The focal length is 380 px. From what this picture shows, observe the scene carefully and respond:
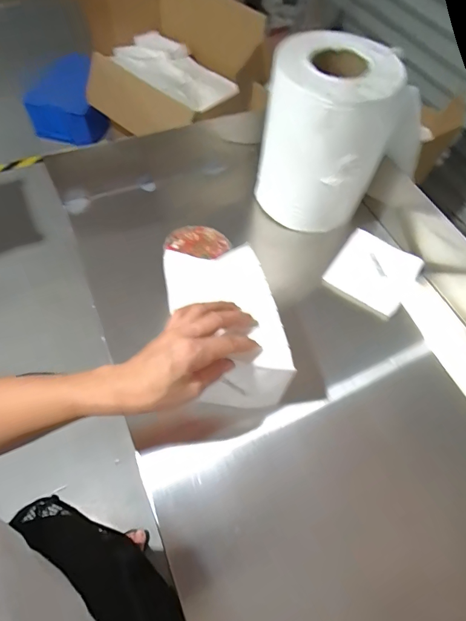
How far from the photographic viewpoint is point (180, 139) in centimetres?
66.7

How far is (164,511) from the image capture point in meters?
0.94

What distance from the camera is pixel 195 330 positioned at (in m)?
0.37

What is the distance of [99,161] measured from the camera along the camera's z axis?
25.04 inches

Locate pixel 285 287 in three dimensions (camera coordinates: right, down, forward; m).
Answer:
(0.119, -0.052, 0.861)

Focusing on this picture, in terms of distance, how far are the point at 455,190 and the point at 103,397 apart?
1868 millimetres

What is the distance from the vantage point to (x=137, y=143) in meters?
0.64

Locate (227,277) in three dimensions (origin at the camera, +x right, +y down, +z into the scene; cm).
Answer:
(-0.7, -4.0, 46.1)

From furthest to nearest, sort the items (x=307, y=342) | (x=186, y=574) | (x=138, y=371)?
1. (x=307, y=342)
2. (x=186, y=574)
3. (x=138, y=371)

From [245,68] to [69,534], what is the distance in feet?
4.65

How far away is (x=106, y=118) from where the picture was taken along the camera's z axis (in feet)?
7.05

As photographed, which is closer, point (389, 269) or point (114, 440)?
point (389, 269)

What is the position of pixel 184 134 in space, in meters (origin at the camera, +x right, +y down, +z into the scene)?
(-0.085, -0.306, 0.666)

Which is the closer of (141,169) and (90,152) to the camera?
(90,152)

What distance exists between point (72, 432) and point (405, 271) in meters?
1.05

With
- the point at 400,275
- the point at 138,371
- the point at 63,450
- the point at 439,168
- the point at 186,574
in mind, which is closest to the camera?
the point at 138,371

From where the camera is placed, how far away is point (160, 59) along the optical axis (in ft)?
5.90

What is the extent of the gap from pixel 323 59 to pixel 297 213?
0.22m

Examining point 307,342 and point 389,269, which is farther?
point 307,342

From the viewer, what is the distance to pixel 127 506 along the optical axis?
4.079ft

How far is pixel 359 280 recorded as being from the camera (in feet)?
1.97

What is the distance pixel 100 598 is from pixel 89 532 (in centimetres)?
6.1

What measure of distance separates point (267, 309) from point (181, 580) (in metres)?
0.68
